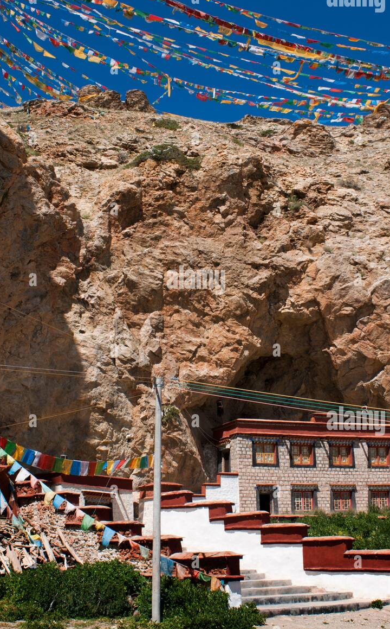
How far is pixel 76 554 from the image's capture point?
16.0 meters

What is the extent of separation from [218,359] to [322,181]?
11101 millimetres

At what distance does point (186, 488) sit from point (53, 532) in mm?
10751

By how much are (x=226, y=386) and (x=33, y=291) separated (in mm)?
8778

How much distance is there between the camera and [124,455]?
24666 millimetres

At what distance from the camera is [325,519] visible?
24.7 metres

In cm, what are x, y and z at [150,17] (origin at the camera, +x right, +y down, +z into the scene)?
(-143, -949, 2163)

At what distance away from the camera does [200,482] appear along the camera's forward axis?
27310 millimetres

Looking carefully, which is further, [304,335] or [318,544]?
[304,335]

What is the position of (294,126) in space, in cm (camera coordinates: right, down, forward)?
(579, -1095, 3941)

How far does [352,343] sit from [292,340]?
269 centimetres

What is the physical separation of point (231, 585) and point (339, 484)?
1377 centimetres

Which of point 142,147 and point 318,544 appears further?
point 142,147

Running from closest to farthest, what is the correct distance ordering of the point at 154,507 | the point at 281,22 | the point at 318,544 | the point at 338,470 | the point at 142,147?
the point at 154,507 < the point at 318,544 < the point at 281,22 < the point at 338,470 < the point at 142,147

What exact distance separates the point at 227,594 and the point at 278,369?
17084 mm

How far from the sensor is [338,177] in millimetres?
33997

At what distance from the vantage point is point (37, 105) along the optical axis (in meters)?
36.8

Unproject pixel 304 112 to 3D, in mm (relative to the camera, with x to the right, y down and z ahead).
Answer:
(4900, -9026, 30206)

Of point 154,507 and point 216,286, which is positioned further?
point 216,286

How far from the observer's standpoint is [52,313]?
2510 cm

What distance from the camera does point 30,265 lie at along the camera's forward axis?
25.0 m

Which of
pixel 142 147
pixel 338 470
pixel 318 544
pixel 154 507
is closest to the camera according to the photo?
pixel 154 507

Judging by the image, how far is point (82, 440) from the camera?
2419 cm
